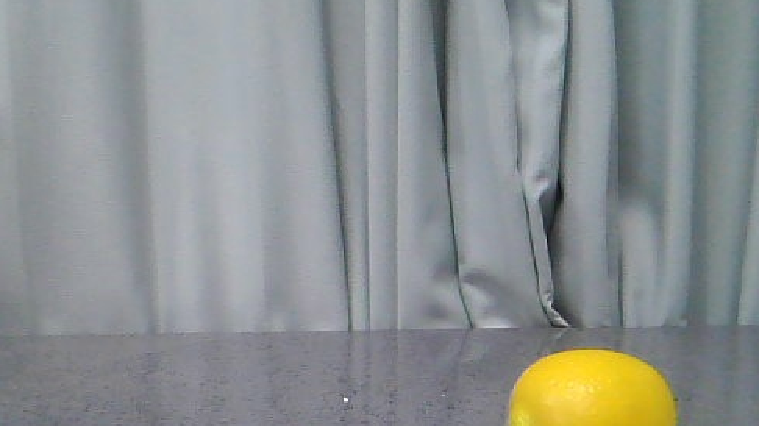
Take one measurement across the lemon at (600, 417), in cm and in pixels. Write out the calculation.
True size ≈ 7.7 cm
Opposite edges: (508, 417), (675, 417)
Apparent size = 675 - 508 = 167 px
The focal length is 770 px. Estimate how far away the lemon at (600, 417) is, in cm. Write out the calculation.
Depth = focal length * true size / apparent size = 770 * 7.7 / 167 = 35.5 cm
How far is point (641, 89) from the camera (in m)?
0.73
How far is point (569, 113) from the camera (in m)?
0.71
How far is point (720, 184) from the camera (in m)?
0.75
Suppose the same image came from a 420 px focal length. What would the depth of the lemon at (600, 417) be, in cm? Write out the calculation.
Depth = focal length * true size / apparent size = 420 * 7.7 / 167 = 19.4 cm
